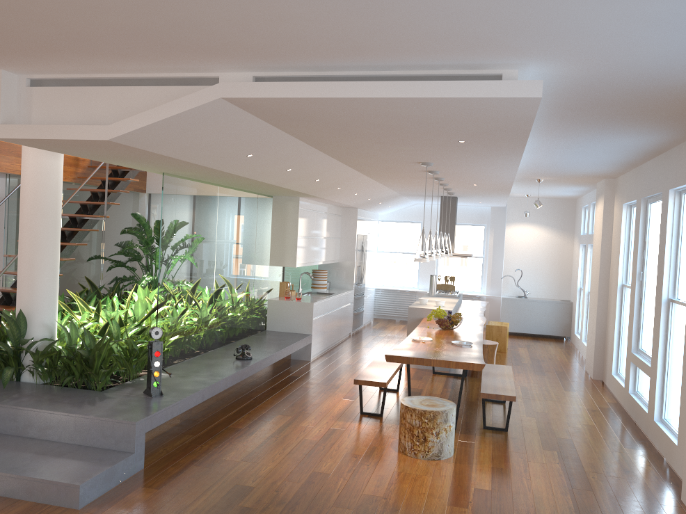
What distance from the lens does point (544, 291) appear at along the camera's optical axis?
479 inches

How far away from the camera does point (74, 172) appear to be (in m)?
8.10

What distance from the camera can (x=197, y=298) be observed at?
665 centimetres

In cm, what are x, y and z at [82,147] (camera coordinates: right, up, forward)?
(-177, 75, 421)

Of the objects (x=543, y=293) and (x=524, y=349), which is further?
(x=543, y=293)

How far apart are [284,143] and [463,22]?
8.50 ft

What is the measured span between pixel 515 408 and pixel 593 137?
9.84 ft

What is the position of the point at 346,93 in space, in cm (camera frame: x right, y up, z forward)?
(2, 91, 343)

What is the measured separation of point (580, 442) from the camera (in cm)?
559

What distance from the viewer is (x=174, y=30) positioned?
2.99m

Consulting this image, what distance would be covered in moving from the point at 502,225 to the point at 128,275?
741 centimetres

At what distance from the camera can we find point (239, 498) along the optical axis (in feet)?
13.3

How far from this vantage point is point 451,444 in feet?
16.5

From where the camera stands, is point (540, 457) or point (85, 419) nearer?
point (85, 419)

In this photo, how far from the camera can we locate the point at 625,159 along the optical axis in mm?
6423

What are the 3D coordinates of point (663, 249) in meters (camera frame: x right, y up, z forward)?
(2.96, 0.07, 5.68)

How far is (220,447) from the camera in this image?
4.99 meters

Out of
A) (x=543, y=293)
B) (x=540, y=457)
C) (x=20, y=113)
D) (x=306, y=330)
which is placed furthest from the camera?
(x=543, y=293)

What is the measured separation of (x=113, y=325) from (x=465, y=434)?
11.2ft

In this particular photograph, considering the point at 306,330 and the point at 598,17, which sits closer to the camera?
the point at 598,17

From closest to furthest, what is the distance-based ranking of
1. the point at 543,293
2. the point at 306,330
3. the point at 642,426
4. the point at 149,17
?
1. the point at 149,17
2. the point at 642,426
3. the point at 306,330
4. the point at 543,293

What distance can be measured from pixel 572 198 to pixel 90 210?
863 cm

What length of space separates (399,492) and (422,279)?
30.1ft
